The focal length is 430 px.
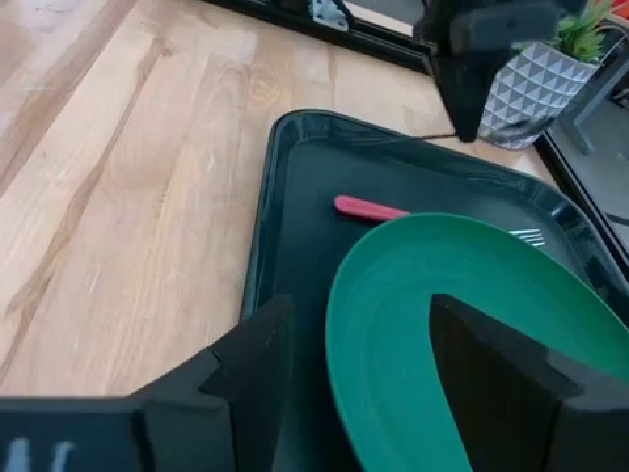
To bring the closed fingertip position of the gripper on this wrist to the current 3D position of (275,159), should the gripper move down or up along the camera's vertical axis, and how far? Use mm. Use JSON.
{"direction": "up", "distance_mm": 81}

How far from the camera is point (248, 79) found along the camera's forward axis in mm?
448

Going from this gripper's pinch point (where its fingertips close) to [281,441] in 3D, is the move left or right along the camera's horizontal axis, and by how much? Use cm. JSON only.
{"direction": "left", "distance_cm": 2.9}

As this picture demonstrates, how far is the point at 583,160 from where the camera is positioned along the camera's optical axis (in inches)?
107.54

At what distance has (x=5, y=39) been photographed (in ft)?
1.187

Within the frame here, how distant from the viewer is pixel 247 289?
25.2 centimetres

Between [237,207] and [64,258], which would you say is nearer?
[64,258]

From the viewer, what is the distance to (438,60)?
314 millimetres

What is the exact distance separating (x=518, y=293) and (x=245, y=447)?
323 millimetres

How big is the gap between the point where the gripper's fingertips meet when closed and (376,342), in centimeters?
17.0

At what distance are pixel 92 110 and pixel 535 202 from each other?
1.449ft

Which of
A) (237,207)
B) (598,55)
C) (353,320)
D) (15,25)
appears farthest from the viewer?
(598,55)

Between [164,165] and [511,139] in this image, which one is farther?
[511,139]

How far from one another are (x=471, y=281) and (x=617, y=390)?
0.285 meters

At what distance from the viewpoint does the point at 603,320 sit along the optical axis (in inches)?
12.66

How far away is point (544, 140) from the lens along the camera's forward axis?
56.0 cm

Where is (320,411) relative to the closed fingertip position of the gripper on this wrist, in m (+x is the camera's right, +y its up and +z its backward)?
(-0.008, -0.078, -0.128)

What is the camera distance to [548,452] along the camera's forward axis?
0.059m

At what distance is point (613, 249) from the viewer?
1.415 feet

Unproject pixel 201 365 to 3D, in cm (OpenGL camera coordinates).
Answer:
(-1.8, -2.1, -6.8)

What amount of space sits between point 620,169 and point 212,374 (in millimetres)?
3508

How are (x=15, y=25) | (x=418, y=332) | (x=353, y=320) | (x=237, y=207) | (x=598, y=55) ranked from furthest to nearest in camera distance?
(x=598, y=55) → (x=15, y=25) → (x=237, y=207) → (x=418, y=332) → (x=353, y=320)

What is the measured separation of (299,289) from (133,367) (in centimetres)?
11.3

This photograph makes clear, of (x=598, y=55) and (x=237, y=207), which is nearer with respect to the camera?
(x=237, y=207)

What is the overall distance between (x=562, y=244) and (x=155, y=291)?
0.394 meters

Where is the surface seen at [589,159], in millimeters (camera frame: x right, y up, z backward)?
(1815, 507, -2772)

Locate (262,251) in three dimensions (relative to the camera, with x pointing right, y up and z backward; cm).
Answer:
(-3.4, -1.0, -27.8)
